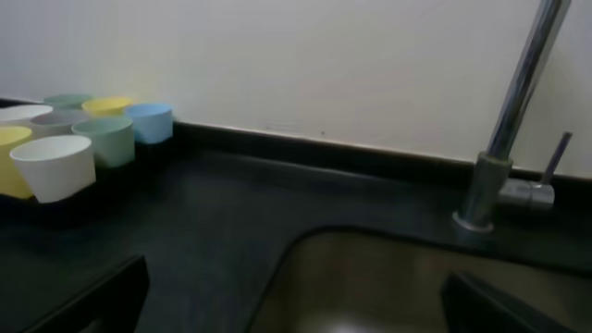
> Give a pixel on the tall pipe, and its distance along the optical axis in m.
511,110, 0.338 meters
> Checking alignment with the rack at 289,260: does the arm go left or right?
The camera can't see the rack from here.
